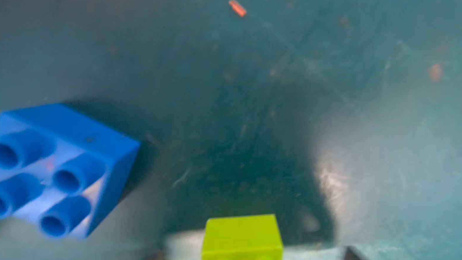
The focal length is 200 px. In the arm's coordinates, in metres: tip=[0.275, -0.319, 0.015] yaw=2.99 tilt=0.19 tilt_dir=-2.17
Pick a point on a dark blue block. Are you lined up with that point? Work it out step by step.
Dark blue block: at (59, 160)
Where the gripper would land: (254, 245)
Error right in the picture ~ -0.064 m
Error up in the picture ~ 0.049 m
Picture right, in the arm's axes = (cos(yaw), sin(yaw)) = (cos(2.99), sin(2.99)) = (-0.989, 0.151)
Picture up, in the arm's axes = (-sin(yaw), cos(yaw)) = (-0.151, -0.989)
Move = error right * picture right + error up * picture up = -0.064 * (-0.989, 0.151) + 0.049 * (-0.151, -0.989) = (0.056, -0.058) m
New position = tip + move = (0.275, -0.319) + (0.056, -0.058) = (0.331, -0.377) m
Length of the move = sqrt(0.056**2 + (-0.058)**2) = 0.081 m
Lined up (within 0.02 m)? 0.081 >= 0.02, so no
